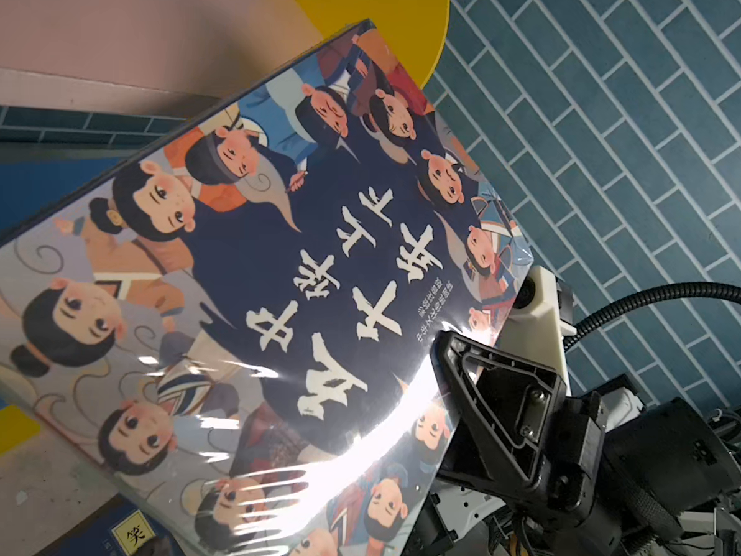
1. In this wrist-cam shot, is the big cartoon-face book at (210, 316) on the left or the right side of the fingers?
Left for the big cartoon-face book at (210, 316).
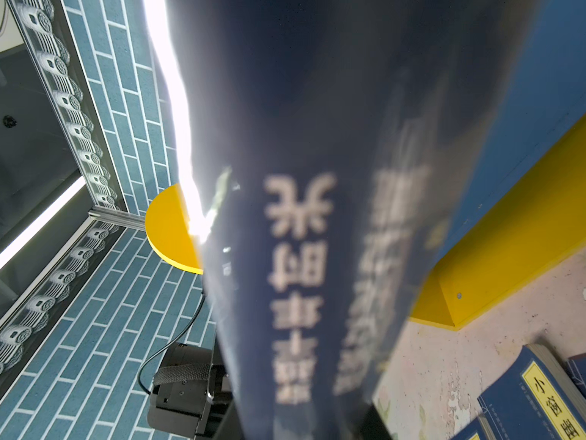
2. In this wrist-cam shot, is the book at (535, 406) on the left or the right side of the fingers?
Right for the book at (535, 406).
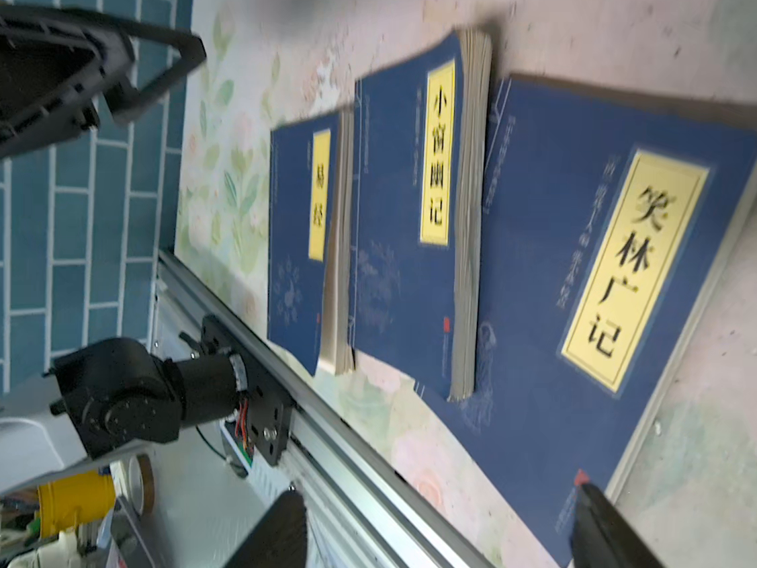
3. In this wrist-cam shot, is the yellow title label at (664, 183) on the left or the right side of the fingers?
Right for the yellow title label at (664, 183).
